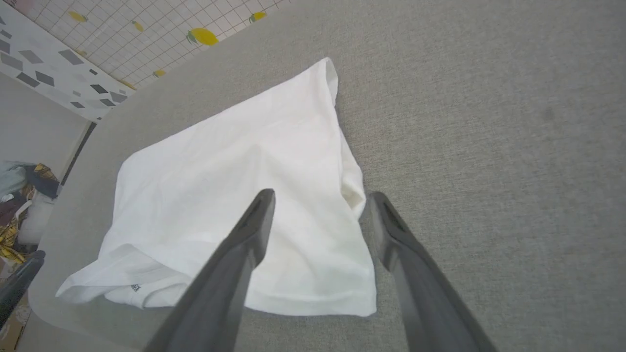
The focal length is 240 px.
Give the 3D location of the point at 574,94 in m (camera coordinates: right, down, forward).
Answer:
(0.167, -0.052, 0.145)

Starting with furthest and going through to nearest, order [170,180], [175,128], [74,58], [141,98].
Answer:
[74,58]
[141,98]
[175,128]
[170,180]

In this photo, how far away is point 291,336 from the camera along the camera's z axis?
184 mm

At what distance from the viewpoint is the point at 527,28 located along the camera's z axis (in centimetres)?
17.4

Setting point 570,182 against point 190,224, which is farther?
point 190,224

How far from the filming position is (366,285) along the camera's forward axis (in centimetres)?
15.4

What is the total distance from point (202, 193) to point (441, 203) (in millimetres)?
197

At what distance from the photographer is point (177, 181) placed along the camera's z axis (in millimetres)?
246

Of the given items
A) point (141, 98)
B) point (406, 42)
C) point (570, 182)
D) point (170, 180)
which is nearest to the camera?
point (570, 182)

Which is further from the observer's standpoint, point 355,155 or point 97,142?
point 97,142

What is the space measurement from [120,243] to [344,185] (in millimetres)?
265

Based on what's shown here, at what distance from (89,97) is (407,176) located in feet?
5.858

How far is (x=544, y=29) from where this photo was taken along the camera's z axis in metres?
0.168

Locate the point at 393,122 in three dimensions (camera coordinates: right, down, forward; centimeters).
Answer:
(6.5, -4.1, 19.0)

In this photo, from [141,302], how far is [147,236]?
72 mm

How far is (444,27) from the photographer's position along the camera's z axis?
20.7 centimetres

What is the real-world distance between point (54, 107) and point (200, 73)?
2.087m

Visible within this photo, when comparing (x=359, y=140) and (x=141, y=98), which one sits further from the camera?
(x=141, y=98)

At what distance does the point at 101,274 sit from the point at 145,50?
112.6 centimetres

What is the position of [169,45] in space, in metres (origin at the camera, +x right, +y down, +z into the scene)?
(-0.606, -0.552, 1.004)

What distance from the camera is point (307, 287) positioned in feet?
0.528

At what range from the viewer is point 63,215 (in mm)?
456

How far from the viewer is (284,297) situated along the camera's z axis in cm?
16.6
